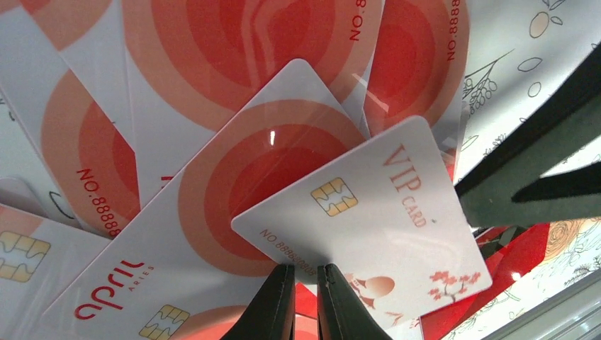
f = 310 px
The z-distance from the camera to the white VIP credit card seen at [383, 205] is 86 mm.
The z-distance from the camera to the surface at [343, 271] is 100 mm.
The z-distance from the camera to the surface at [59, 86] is 56 mm.
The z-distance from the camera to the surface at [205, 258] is 80 mm.
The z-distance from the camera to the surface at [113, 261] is 71 mm.
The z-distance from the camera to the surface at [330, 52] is 72 mm.
